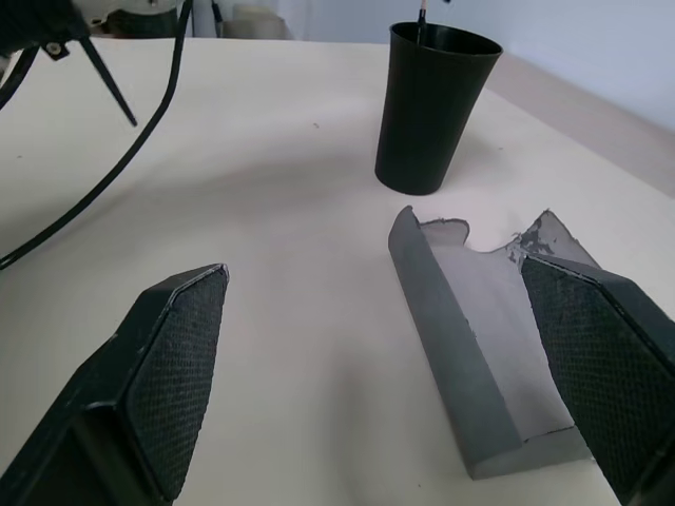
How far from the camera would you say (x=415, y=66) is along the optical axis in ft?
0.89

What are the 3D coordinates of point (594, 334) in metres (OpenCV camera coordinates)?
(0.046, 0.015, 0.074)

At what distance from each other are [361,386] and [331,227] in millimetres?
126

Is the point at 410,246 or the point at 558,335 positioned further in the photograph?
the point at 410,246

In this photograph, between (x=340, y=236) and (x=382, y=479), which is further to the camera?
(x=340, y=236)

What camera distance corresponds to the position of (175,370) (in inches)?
2.76

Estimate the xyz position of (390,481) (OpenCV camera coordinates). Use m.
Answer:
(0.024, 0.094, 0.170)

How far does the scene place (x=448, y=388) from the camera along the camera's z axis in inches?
7.79

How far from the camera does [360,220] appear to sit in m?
0.31

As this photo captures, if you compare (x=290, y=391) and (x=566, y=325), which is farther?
(x=290, y=391)

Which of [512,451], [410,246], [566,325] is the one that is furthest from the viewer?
[410,246]

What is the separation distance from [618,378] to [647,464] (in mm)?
12

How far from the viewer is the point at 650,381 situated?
2.40 inches

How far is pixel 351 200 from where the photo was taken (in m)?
0.32

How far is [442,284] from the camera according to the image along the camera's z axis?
0.22 m

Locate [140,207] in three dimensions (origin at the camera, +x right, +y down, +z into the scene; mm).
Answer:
(-131, -31, 283)

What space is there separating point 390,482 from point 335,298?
0.10 meters

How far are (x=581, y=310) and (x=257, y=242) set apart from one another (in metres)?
0.22

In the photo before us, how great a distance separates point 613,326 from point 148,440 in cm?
7.6

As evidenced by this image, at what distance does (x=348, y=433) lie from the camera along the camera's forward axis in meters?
0.18

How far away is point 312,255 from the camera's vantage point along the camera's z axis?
27.0cm

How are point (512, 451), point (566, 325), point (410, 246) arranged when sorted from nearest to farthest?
point (566, 325), point (512, 451), point (410, 246)

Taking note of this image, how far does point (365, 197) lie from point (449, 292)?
0.14 m
